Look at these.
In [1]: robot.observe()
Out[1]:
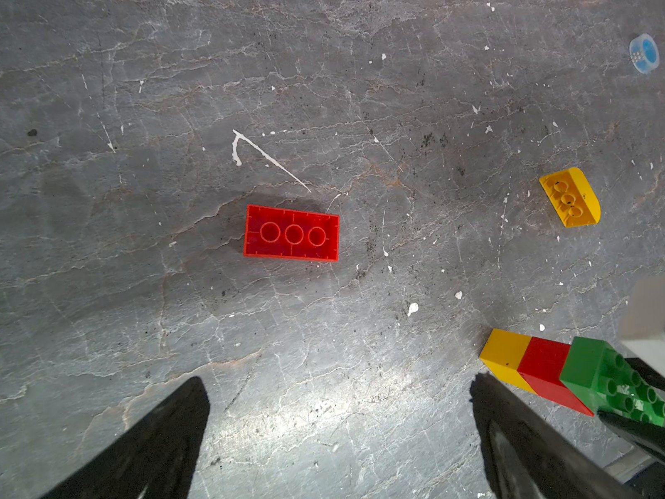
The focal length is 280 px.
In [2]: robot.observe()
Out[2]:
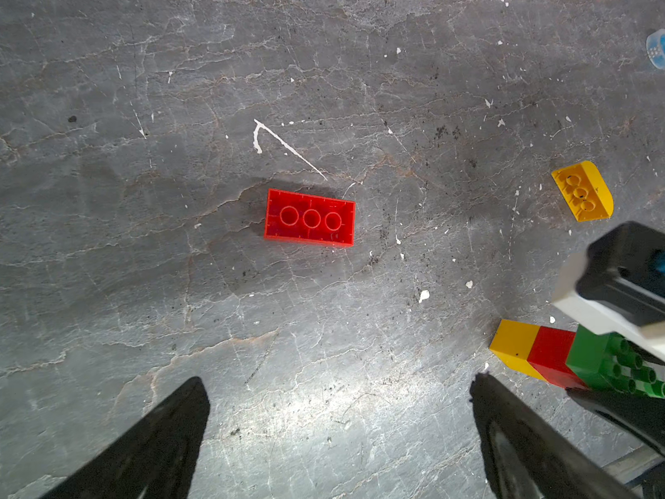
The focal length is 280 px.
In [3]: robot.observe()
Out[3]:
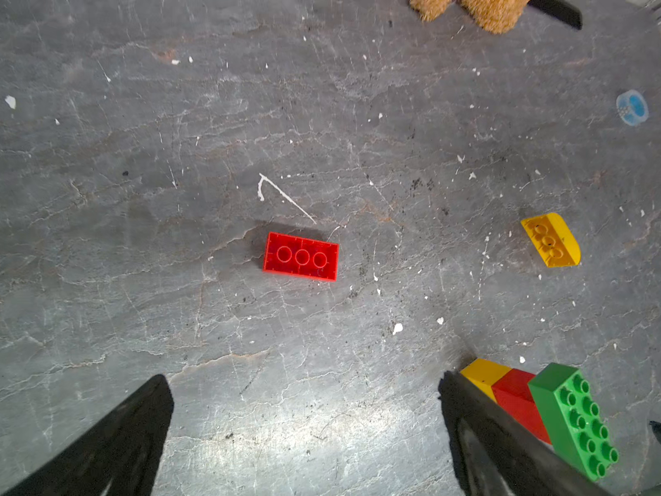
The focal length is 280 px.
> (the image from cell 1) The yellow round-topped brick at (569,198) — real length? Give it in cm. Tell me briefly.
Roughly 6.5 cm.
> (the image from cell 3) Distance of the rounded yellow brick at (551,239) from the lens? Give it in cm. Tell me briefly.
32.8 cm.
